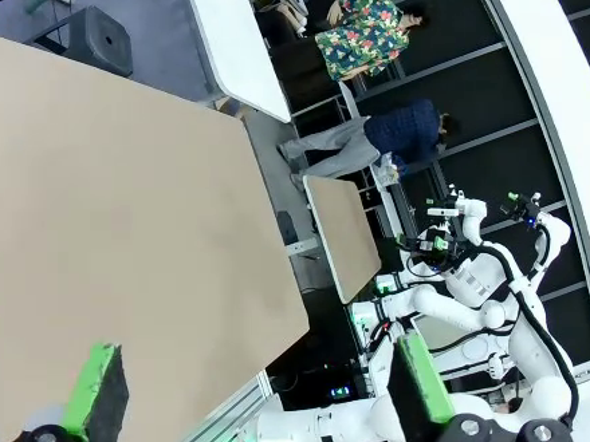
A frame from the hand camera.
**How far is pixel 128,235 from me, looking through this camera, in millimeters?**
689 millimeters from the camera.

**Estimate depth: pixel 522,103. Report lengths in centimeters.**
That's 450.9 centimeters.

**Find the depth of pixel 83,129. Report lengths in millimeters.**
Maybe 662 millimeters.

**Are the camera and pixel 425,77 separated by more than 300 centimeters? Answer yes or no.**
Yes.

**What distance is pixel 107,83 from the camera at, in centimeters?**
The depth is 75.6 centimeters.

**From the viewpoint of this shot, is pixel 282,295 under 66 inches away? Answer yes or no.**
Yes.

